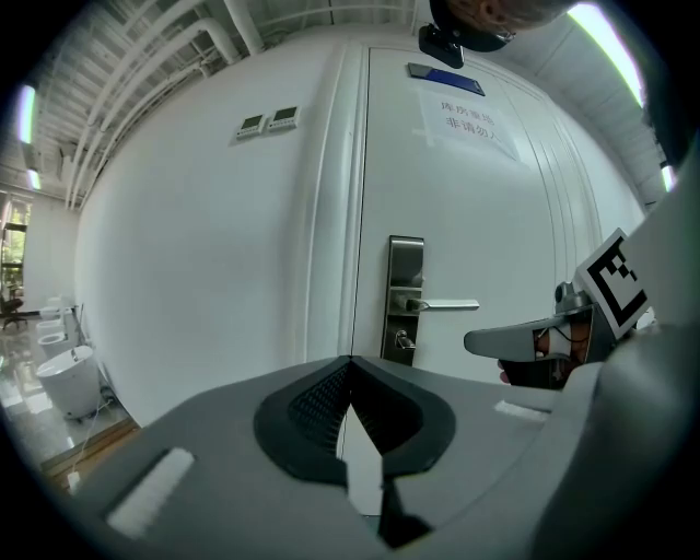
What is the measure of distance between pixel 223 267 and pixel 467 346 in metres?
0.467

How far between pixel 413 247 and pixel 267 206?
320mm

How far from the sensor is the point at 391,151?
1.031 ft

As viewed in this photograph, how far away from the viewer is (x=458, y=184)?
30.3cm

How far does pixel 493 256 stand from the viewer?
296 mm

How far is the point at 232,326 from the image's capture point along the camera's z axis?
1.077 ft

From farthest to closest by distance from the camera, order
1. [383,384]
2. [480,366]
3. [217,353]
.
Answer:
[217,353] > [480,366] > [383,384]

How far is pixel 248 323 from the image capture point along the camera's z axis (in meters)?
0.325

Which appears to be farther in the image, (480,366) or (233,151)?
(233,151)

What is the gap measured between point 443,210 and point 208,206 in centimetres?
57.4

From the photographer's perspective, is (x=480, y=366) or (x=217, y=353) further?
(x=217, y=353)

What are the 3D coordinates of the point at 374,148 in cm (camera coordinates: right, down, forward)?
(5.5, -29.5, 31.7)

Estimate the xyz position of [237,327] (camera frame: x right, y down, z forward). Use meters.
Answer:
(-0.256, 0.113, 0.327)

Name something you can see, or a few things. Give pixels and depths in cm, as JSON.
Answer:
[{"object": "key", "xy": [405, 342], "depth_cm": 30.1}]

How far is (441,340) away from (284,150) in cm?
55.7

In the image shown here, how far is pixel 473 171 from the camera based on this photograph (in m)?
0.299

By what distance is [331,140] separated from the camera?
0.299m

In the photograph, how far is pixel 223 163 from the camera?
1.106 feet
